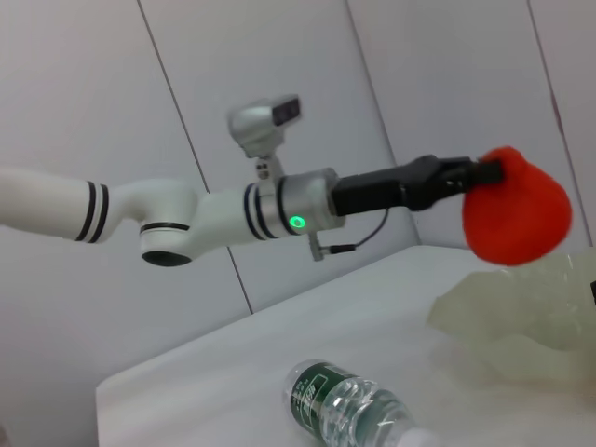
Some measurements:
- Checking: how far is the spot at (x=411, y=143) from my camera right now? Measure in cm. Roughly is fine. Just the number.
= 95
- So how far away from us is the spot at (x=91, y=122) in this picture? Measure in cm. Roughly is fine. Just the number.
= 84
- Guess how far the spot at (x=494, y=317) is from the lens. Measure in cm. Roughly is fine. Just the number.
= 56
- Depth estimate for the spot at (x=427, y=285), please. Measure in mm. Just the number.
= 795
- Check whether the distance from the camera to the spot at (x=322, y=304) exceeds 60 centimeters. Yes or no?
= yes
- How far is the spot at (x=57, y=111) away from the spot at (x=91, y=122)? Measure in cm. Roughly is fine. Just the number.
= 5
